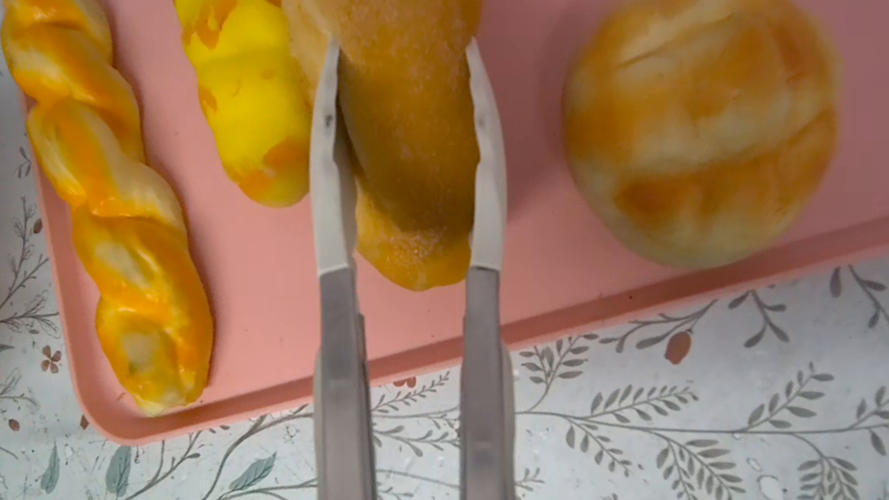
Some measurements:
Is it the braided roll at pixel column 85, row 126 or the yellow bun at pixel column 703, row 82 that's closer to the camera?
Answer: the yellow bun
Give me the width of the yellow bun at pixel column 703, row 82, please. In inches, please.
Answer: 2.9 inches
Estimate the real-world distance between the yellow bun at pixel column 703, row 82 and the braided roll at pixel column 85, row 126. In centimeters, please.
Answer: 23.7 centimeters
